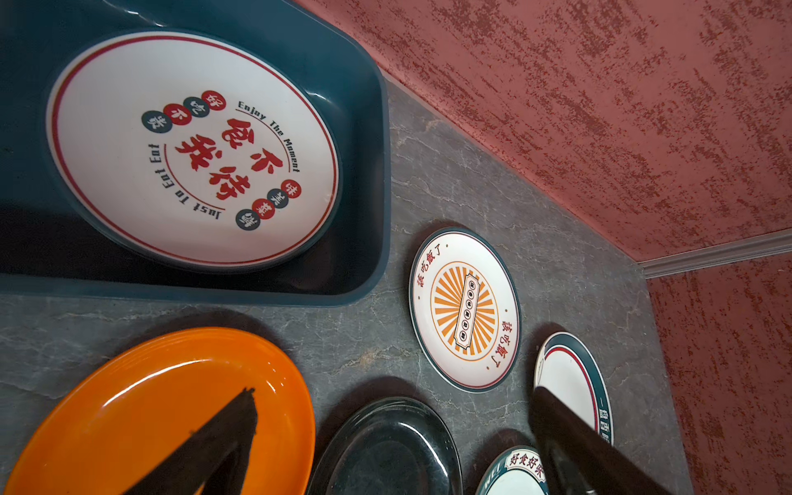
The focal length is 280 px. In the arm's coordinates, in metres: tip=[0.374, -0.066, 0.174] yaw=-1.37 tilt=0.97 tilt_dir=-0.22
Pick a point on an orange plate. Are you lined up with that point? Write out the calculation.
Orange plate: at (155, 394)
Where the gripper would land if it went straight down: (288, 386)
Error right in the picture ≈ -0.080 m
Error up in the picture ≈ -0.002 m
Picture right, in the arm's axes = (cos(yaw), sin(yaw)) = (cos(-1.37), sin(-1.37)) = (0.199, -0.980)
Picture up, in the arm's axes = (-sin(yaw), cos(yaw)) = (0.980, 0.199)
Move = error right · picture right + error up · picture up = -0.080 · (0.199, -0.980) + (-0.002) · (0.980, 0.199) = (-0.018, 0.078) m
New position = tip + move = (0.374, -0.066) + (-0.018, 0.078) = (0.356, 0.012) m
Distance to move = √((-0.018)² + 0.078²) = 0.080 m
Lined up (within 0.02 m)? 0.080 ≥ 0.02, so no
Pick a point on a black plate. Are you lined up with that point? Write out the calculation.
Black plate: at (392, 451)
Where the gripper would land if it went straight down: (288, 386)
Error right in the picture ≈ 0.097 m
Error up in the picture ≈ -0.052 m
Picture right, in the arm's axes = (cos(yaw), sin(yaw)) = (cos(-1.37), sin(-1.37)) = (0.199, -0.980)
Picture up, in the arm's axes = (-sin(yaw), cos(yaw)) = (0.980, 0.199)
Move = error right · picture right + error up · picture up = 0.097 · (0.199, -0.980) + (-0.052) · (0.980, 0.199) = (-0.032, -0.105) m
New position = tip + move = (0.374, -0.066) + (-0.032, -0.105) = (0.342, -0.171) m
Distance to move = √((-0.032)² + (-0.105)²) = 0.110 m
Lined up (within 0.02 m)? 0.110 ≥ 0.02, so no
